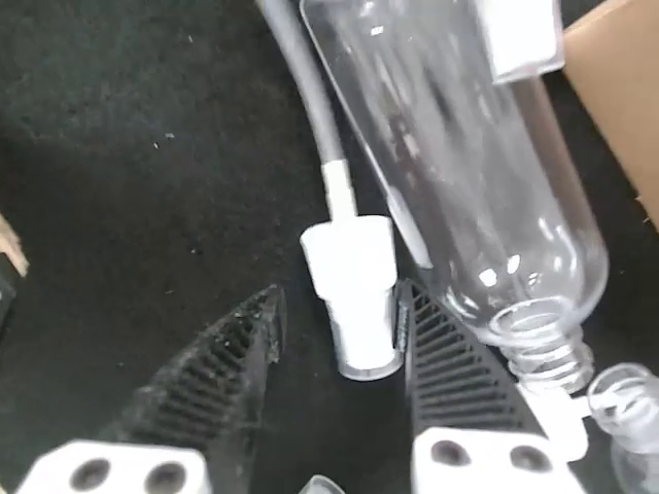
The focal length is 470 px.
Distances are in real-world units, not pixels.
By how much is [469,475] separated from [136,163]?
0.116 m

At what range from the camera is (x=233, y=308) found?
0.142 meters

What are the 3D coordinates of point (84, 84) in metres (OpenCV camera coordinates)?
(-0.068, -0.045, 0.134)

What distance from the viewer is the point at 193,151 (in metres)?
0.136

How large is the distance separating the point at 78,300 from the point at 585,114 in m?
0.160

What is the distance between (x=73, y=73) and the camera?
0.134m

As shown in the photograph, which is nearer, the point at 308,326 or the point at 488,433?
the point at 488,433

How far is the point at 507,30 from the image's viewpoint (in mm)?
119

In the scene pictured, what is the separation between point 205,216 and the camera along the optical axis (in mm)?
138

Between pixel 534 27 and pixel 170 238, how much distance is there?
115 millimetres

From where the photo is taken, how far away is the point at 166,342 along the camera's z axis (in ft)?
0.472

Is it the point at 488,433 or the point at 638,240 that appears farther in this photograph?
the point at 638,240

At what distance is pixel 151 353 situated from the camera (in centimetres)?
14.5

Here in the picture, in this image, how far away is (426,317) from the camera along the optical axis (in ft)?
0.380

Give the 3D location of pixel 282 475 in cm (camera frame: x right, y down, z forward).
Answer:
(-1.3, 7.5, 14.9)

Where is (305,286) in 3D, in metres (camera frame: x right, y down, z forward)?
(-0.005, 0.014, 0.141)

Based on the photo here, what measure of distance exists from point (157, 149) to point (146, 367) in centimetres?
6.7

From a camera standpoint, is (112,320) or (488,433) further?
(112,320)

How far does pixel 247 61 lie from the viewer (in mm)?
132

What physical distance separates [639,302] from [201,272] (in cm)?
13.2

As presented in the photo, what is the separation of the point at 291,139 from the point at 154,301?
6.4 centimetres
